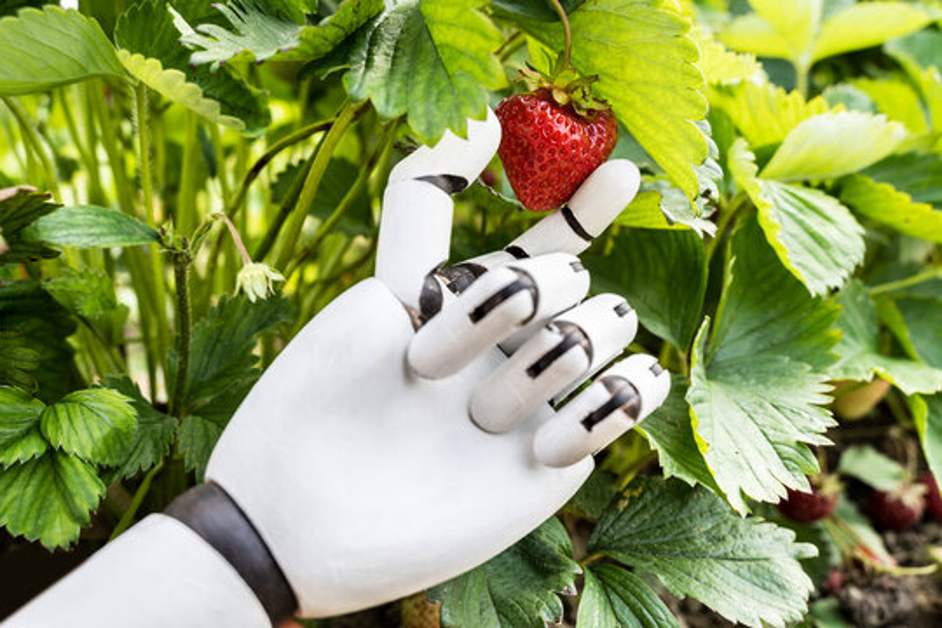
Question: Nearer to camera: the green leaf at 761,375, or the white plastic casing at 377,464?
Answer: The white plastic casing.

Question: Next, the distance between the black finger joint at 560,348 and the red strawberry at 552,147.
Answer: 6.5 cm.

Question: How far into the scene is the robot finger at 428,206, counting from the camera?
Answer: 32.6 cm.

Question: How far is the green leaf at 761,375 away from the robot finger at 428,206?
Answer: 15.5 cm.

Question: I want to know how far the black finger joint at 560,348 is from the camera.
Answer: 31.0 cm.

